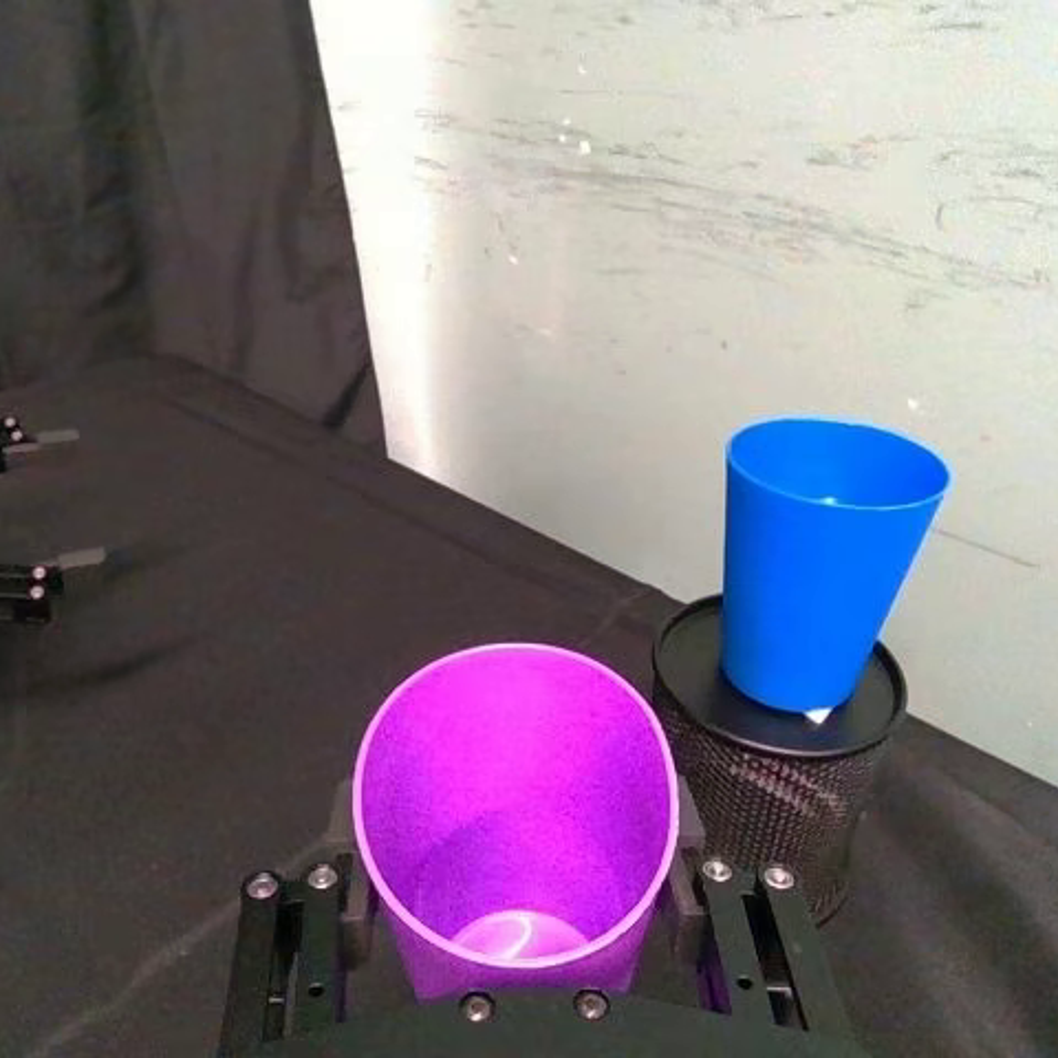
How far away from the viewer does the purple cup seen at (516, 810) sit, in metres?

0.176 metres.

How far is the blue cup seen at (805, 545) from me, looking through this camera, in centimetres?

24.6 centimetres.

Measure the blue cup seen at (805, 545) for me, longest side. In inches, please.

3.6 inches.

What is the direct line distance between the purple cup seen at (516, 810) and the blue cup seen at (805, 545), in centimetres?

12.4 centimetres.

